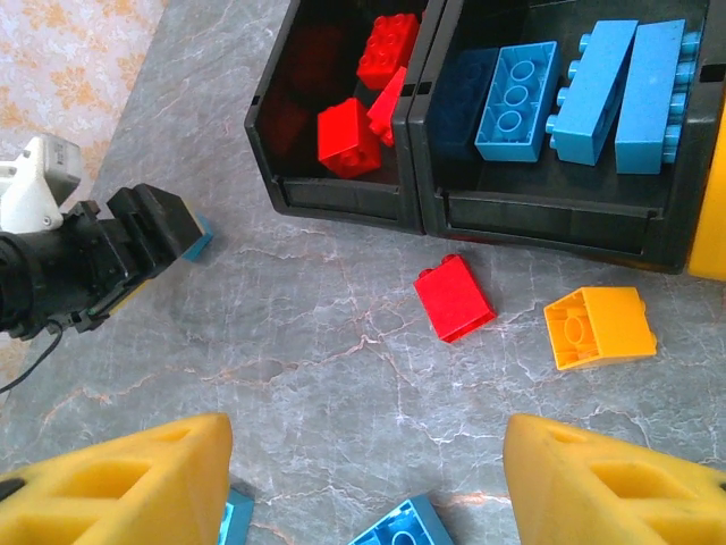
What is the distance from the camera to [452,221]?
0.233 m

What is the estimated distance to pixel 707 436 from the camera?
0.184 metres

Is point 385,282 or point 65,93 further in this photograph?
point 65,93

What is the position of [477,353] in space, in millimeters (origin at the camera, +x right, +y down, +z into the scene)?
(60, 47, 243)

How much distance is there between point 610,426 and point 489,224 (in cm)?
10.9

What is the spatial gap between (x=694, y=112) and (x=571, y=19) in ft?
0.504

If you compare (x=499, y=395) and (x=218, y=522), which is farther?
(x=499, y=395)

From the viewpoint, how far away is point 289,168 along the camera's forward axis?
308 mm

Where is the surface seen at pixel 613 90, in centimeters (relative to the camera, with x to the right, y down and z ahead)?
(12.0, -8.7, 21.4)

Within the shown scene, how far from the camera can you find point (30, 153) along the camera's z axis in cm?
30.2

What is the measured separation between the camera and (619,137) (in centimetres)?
20.2

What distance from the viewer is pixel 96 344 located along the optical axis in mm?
440

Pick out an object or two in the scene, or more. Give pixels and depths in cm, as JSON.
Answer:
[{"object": "red brick", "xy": [454, 298], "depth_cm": 24.3}, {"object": "orange brick", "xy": [599, 327], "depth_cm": 18.9}]

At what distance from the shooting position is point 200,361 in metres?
0.355

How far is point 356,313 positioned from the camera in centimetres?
29.1

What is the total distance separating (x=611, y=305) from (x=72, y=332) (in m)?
0.509

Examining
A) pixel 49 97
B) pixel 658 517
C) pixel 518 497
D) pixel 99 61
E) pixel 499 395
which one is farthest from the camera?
pixel 99 61

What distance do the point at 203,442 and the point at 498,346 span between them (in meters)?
0.189
